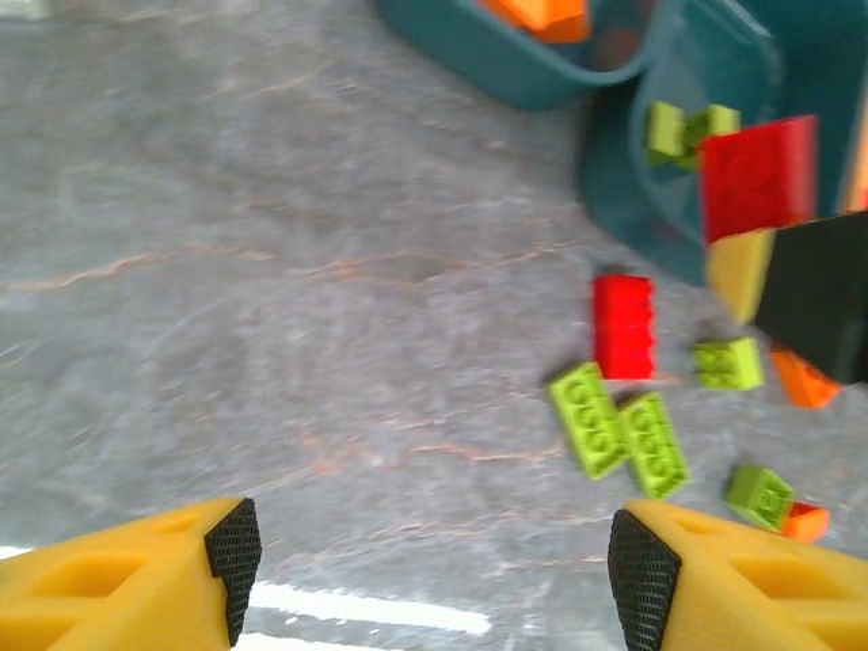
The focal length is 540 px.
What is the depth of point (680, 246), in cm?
30.4
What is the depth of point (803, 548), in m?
0.070
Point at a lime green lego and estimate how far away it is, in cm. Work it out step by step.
Position in the image: (586, 407)
Endpoints: (571, 370), (610, 470)
Apparent size = √((610 − 571)² + (470 − 370)²) = 107 px
Actual size ≈ 6.5 cm
Depth = focal length × actual size / apparent size = 540 × 6.5 / 107 = 32.8 cm
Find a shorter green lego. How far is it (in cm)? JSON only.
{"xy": [648, 433], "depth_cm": 33.7}
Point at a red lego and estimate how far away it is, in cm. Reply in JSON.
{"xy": [757, 175], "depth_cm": 20.0}
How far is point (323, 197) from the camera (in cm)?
27.7
